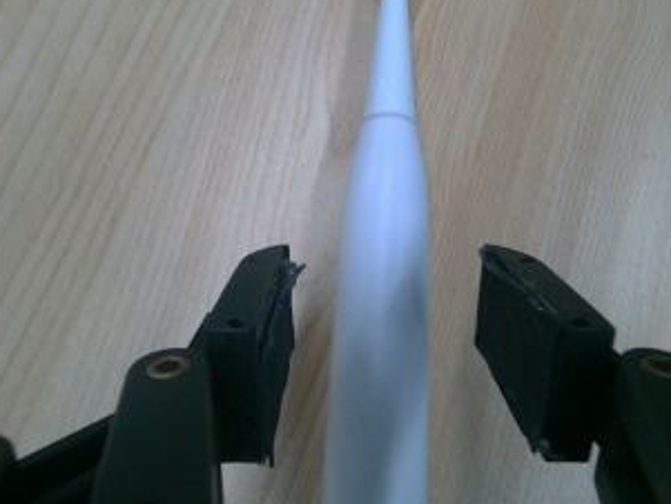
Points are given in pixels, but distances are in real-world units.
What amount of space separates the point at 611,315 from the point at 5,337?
0.174 m

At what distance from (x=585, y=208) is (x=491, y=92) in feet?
0.155

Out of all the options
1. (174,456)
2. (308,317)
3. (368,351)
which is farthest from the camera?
(308,317)

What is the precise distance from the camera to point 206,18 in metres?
0.159

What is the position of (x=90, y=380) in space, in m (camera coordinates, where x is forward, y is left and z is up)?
(0.133, 0.068, -0.035)

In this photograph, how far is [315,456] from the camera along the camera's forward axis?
0.428ft

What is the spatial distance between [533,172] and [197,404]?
12.8 cm

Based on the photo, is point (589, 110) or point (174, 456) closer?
point (174, 456)

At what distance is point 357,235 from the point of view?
12.8cm

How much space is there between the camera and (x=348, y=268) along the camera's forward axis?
5.01 inches

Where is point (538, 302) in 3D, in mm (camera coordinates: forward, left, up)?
(79, -33, -8)

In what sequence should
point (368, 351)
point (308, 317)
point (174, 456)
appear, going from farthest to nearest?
point (308, 317) > point (368, 351) > point (174, 456)

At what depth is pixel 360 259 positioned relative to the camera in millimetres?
125

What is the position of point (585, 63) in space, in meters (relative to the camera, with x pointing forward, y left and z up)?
(0.160, -0.083, 0.062)

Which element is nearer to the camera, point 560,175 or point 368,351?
point 368,351

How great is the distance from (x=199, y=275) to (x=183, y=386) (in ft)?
0.261

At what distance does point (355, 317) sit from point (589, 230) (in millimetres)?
80

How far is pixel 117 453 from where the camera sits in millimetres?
53

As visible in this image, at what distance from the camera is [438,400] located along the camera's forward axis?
13.4 centimetres

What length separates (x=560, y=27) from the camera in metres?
0.163

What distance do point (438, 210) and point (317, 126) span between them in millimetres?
46

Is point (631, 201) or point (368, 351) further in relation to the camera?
point (631, 201)

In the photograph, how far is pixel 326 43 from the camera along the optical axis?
15.8 cm
